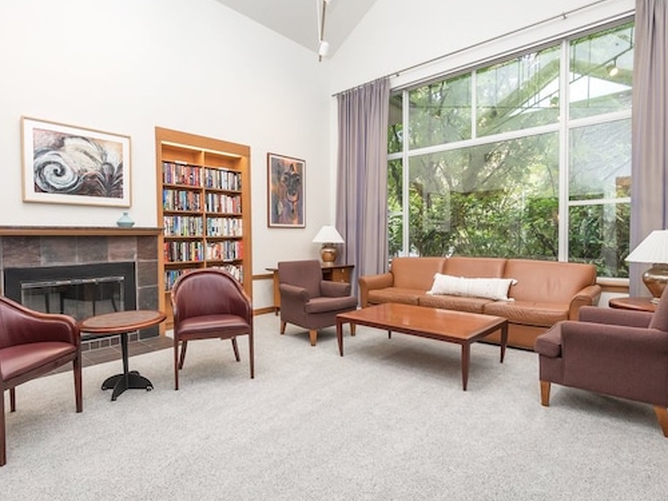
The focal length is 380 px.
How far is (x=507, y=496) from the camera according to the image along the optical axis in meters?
1.75

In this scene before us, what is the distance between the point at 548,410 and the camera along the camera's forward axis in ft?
8.56

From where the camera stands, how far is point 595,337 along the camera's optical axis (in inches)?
96.8

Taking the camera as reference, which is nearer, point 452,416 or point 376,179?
point 452,416

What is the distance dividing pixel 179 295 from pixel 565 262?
4162 millimetres

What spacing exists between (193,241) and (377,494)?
3995 mm

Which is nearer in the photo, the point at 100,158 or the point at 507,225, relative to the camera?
the point at 100,158

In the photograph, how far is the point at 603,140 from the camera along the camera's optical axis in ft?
14.4

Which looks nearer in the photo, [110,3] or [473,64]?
[110,3]

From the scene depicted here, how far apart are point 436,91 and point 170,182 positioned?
12.8 feet

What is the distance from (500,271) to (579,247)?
0.85 m

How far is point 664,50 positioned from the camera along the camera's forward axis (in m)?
3.82

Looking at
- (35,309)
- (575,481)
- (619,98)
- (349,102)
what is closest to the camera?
(575,481)

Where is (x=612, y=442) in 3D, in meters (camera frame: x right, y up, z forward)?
(1.50, -1.04, 2.23)

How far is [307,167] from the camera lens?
6279 mm

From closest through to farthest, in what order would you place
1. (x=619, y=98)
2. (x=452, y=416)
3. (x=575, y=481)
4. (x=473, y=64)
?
(x=575, y=481), (x=452, y=416), (x=619, y=98), (x=473, y=64)

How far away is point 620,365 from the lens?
7.89ft

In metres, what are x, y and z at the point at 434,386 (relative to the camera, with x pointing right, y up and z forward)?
(0.75, -1.03, 2.98)

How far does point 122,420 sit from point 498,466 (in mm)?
2154

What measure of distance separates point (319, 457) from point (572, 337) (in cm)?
172

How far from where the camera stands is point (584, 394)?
113 inches

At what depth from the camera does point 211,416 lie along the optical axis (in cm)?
240

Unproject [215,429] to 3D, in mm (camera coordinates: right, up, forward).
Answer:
(-707, -1059, 2228)
